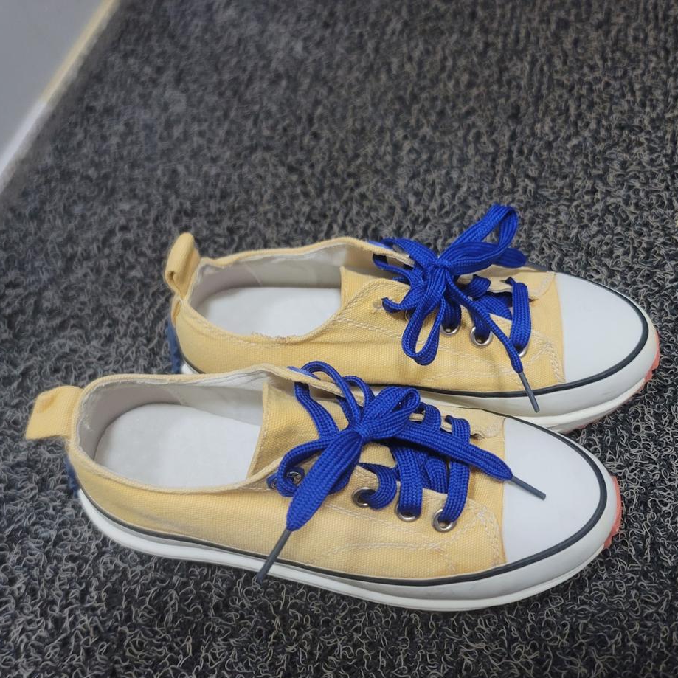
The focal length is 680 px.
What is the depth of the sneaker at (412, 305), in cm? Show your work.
Edge pixels: (166, 258), (658, 339)
Real size across the line of sight: about 25.2 cm
Apparent size = sqrt((658 - 166)^2 + (339 - 258)^2) = 499 px
Depth = focal length * real size / apparent size = 680 * 25.2 / 499 = 34.3 cm
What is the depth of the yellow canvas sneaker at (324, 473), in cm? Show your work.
Edge pixels: (29, 416), (607, 541)
Real size across the line of sight: about 25.9 cm
Apparent size = sqrt((607 - 29)^2 + (541 - 416)^2) = 591 px
Depth = focal length * real size / apparent size = 680 * 25.9 / 591 = 29.8 cm
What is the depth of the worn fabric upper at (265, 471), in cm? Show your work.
Edge pixels: (30, 416), (570, 529)
Real size across the line of sight: about 23.9 cm
Apparent size = sqrt((570 - 30)^2 + (529 - 416)^2) = 552 px
Depth = focal length * real size / apparent size = 680 * 23.9 / 552 = 29.4 cm
